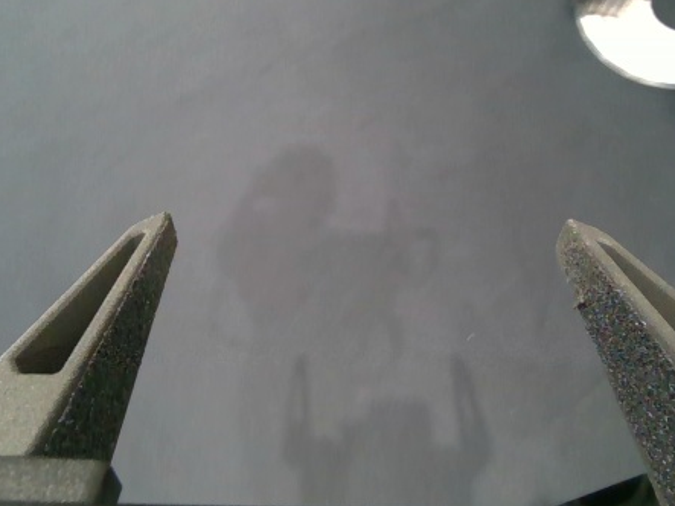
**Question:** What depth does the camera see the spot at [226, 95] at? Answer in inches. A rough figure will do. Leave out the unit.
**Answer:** 16

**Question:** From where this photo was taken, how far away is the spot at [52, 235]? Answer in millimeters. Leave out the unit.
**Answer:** 378

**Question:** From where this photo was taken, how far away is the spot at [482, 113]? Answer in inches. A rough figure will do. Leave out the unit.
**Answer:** 15

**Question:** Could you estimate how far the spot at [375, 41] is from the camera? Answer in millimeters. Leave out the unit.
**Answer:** 400

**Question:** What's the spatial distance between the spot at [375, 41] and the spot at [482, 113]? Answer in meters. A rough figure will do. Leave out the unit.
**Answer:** 0.11

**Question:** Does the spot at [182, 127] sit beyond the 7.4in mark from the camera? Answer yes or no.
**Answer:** yes

